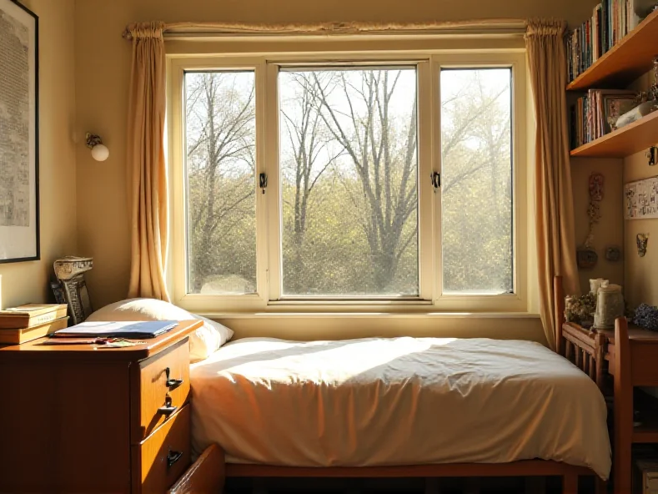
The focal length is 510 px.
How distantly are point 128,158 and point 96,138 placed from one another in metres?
0.20

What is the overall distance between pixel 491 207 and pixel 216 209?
5.12ft

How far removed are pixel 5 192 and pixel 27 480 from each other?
3.95 feet

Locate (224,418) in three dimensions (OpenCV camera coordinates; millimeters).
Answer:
(-414, 680, 2021)

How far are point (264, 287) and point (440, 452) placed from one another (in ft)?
4.40

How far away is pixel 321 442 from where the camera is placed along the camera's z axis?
1.98 metres

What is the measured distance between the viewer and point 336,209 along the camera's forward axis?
9.48 feet

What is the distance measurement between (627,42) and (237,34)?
1890 millimetres

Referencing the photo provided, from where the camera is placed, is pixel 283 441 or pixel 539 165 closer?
pixel 283 441

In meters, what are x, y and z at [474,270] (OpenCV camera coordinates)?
(0.82, 0.13, 2.86)

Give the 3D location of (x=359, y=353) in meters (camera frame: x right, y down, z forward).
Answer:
(0.14, 0.49, 2.36)

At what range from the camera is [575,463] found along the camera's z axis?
191cm

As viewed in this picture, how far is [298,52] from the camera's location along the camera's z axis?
2805 millimetres

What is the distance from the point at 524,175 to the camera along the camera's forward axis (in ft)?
9.31

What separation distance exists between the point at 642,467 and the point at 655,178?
1277 millimetres

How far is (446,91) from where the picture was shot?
9.39 feet

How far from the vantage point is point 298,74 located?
2901 millimetres

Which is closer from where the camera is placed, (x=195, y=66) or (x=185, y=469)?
(x=185, y=469)

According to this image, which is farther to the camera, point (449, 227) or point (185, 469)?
point (449, 227)

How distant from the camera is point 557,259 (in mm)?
2653

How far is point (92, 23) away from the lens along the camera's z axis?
111 inches
